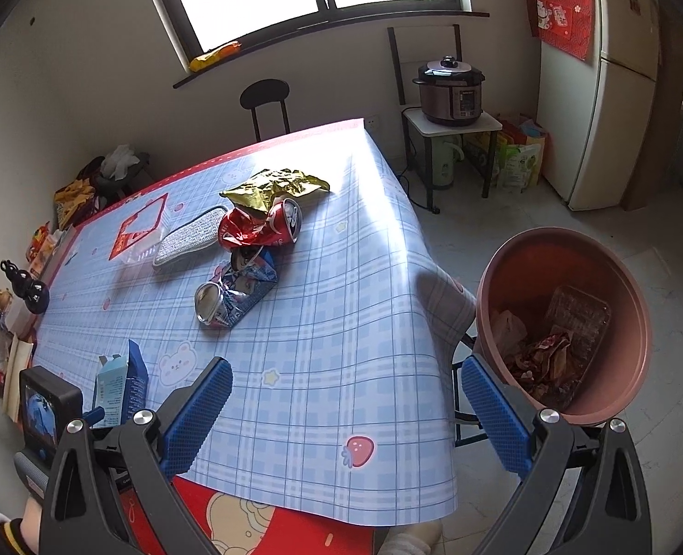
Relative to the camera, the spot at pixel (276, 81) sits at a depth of 0.95 meters.
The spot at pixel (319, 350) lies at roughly 0.26 meters from the camera.
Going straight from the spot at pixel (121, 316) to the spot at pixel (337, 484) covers 0.44 meters.
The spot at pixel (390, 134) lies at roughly 1.42 meters from the camera.
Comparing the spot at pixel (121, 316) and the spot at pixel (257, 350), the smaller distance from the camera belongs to the spot at pixel (257, 350).
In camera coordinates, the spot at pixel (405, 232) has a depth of 0.29 meters.
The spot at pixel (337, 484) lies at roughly 0.18 meters from the camera.
